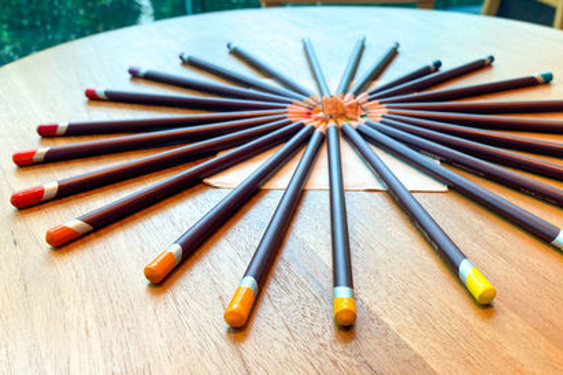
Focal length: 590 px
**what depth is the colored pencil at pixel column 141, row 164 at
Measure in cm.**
Roughly 32.1 cm.

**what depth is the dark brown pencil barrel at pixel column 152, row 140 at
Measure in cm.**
Roughly 34.4 cm.

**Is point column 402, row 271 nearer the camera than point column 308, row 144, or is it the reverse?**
Point column 402, row 271.

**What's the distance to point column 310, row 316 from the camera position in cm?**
Roughly 24.6 cm.

